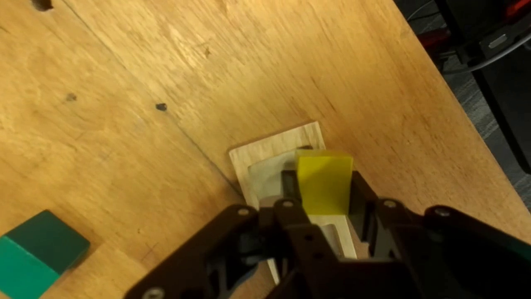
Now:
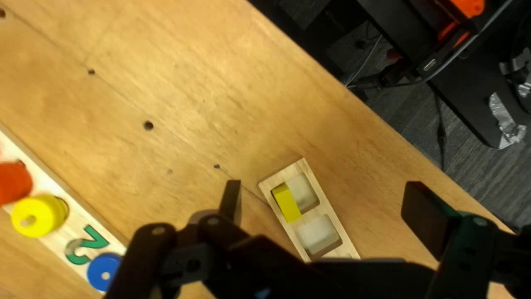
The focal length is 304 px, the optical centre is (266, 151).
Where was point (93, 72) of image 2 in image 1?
out of view
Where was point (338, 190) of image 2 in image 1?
hidden
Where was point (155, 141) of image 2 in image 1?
[52, 35]
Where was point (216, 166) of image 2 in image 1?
[161, 106]
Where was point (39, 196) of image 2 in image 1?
out of view
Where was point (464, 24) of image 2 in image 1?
out of view
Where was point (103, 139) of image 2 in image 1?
out of view
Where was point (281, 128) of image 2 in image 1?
[287, 65]
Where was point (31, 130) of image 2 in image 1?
out of view
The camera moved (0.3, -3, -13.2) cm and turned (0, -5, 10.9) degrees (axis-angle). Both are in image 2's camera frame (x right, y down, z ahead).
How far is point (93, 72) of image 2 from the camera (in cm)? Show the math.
In image 1: out of view, so can't triangulate
Depth ~ 28.6 cm
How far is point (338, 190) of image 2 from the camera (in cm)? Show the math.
In image 1: hidden, so can't triangulate
Depth ~ 32.0 cm
